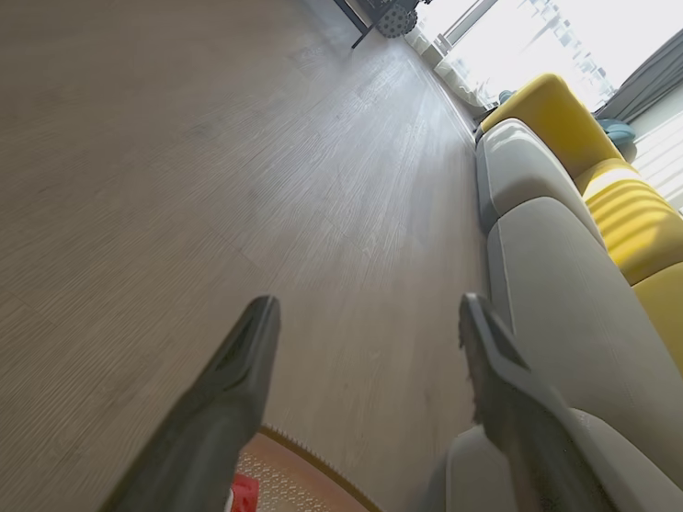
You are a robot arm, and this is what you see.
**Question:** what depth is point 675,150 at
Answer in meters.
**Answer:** approximately 2.810 m

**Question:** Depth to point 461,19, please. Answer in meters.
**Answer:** approximately 3.615 m

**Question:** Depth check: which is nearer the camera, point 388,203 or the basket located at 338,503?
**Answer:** the basket located at 338,503

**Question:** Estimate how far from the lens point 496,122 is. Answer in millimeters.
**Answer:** approximately 2952 mm

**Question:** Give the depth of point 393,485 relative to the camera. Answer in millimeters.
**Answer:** approximately 755 mm

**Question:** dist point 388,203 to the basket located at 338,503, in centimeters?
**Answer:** approximately 104.9 cm

